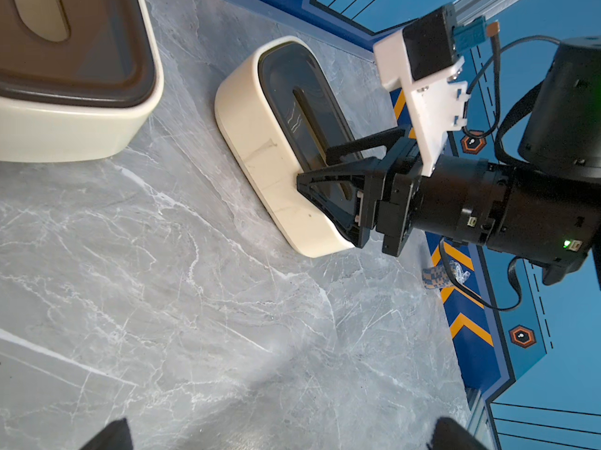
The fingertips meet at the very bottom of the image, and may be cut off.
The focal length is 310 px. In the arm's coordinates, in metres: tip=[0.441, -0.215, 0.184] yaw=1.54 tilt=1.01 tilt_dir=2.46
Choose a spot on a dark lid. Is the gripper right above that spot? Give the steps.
Dark lid: at (53, 44)
Going straight down, the gripper lands at: (110, 391)
Gap right in the image ≈ -0.069 m
Gap up in the image ≈ 0.166 m
Image right, in the arm's axes = (cos(yaw), sin(yaw)) = (cos(1.54), sin(1.54)) = (0.031, 1.000)
Image up, in the arm's axes = (-sin(yaw), cos(yaw)) = (-1.000, 0.031)
Move = gap right × image right + gap up × image up = -0.069 × (0.031, 1.000) + 0.166 × (-1.000, 0.031) = (-0.168, -0.064) m
Target = tip + move = (0.441, -0.215) + (-0.168, -0.064) = (0.273, -0.279) m
Length of the move = √((-0.168)² + (-0.064)²) = 0.180 m
Lined up (within 0.02 m)? 0.180 ≥ 0.02, so no
